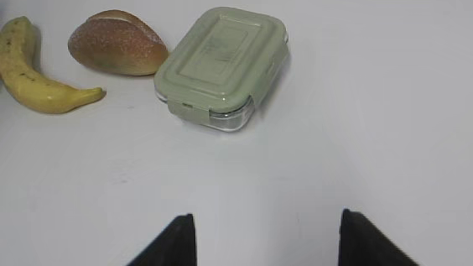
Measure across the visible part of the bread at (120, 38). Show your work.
Actual span ≈ 7.2 cm
Opposite edges: (110, 72), (128, 13)
Span in pixels = √((128 − 110)² + (72 − 13)²) = 62 px
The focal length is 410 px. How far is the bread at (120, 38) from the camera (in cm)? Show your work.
Distance = focal length × actual span ÷ span in pixels = 410 × 7.2 ÷ 62 = 47.6 cm
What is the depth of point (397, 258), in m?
0.092
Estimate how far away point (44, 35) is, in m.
0.552
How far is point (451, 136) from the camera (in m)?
0.411
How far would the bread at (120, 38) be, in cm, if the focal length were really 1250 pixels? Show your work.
Distance = focal length × actual span ÷ span in pixels = 1250 × 7.2 ÷ 62 = 145.2 cm
